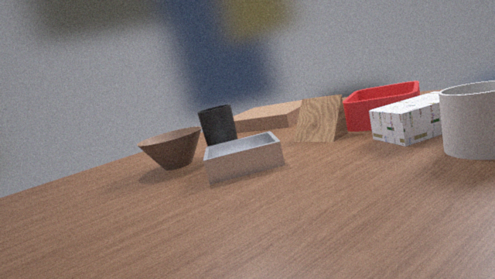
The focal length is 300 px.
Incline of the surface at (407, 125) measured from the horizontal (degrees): 90
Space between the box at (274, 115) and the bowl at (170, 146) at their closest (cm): 20.2
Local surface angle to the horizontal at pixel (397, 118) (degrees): 89
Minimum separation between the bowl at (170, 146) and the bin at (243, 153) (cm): 5.4
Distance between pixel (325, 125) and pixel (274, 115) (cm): 24.3
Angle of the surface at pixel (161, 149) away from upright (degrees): 29
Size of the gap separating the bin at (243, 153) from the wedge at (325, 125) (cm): 6.5
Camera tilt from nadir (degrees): 78
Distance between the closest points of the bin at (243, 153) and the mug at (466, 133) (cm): 23.3
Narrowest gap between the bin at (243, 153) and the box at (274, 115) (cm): 21.7
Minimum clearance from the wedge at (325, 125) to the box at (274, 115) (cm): 12.9
